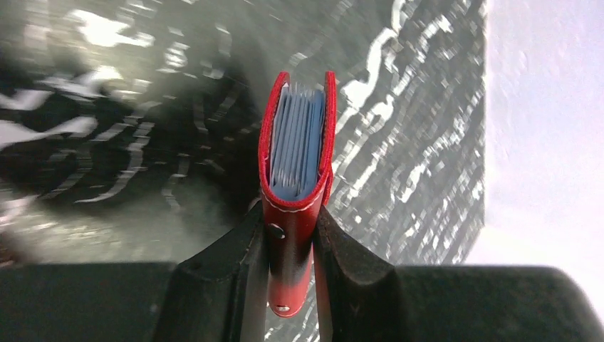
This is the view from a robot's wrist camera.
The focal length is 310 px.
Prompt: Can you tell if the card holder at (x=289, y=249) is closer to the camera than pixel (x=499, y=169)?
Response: yep

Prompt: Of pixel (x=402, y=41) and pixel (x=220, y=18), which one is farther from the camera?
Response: pixel (x=402, y=41)

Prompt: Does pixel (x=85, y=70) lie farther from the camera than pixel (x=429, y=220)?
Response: nope

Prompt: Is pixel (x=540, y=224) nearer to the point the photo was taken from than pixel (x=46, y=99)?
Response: nope

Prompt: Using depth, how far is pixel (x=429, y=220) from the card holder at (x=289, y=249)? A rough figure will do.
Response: 38 cm

